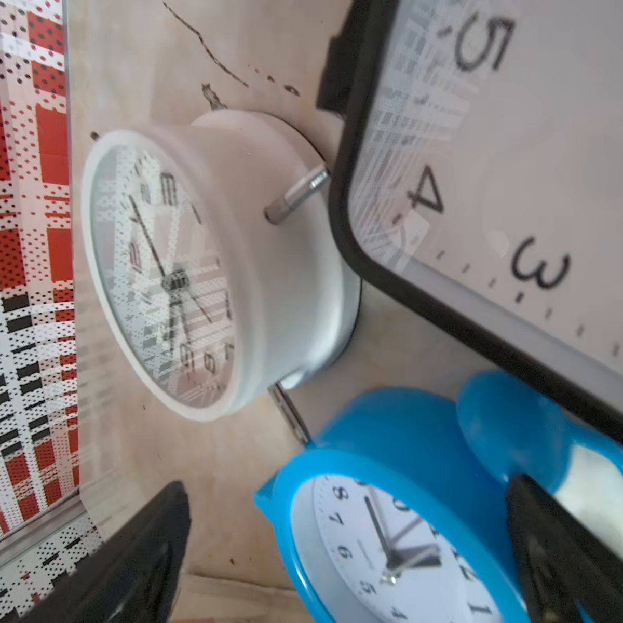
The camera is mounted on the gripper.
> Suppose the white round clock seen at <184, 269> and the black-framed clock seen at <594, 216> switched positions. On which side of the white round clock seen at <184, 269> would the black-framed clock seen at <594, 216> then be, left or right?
left
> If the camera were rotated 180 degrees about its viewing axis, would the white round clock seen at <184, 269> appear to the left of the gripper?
no
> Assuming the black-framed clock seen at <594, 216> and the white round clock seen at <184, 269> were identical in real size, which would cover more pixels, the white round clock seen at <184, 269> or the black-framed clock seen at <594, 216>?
the black-framed clock
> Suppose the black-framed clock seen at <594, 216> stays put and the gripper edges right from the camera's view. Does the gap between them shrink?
yes
